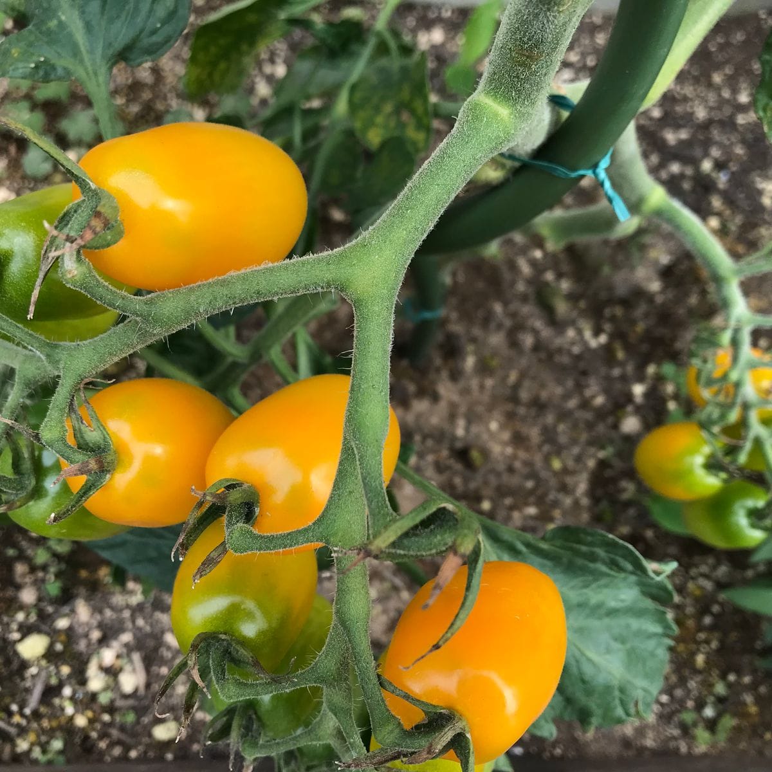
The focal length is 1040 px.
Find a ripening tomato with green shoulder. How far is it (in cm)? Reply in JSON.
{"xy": [195, 204], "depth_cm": 17.1}
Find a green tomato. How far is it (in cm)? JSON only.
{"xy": [293, 661], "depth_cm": 19.0}
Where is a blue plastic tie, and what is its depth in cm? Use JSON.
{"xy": [579, 173], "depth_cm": 19.7}
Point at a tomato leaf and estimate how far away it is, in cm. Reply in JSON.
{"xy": [597, 622], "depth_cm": 23.0}
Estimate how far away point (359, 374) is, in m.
0.154
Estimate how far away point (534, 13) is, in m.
0.155
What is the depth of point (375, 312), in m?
0.156
